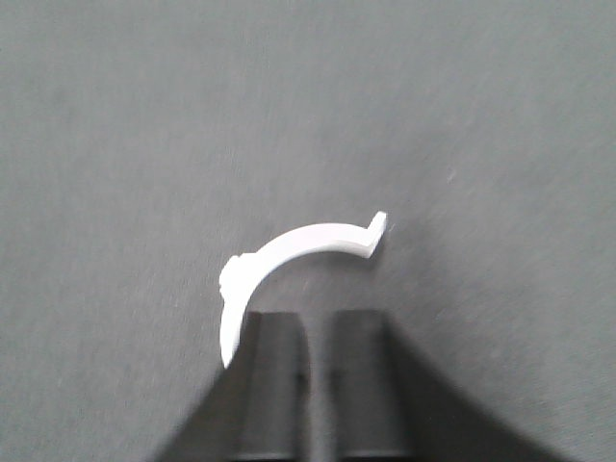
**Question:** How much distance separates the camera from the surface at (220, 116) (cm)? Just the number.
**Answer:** 39.8

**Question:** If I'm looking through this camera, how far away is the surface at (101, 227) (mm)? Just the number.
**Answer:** 362

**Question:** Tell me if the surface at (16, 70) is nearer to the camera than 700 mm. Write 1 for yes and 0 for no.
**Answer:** 1

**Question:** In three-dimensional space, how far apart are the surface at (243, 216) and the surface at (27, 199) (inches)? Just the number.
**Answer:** 7.1

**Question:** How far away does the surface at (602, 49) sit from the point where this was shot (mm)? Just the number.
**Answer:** 373

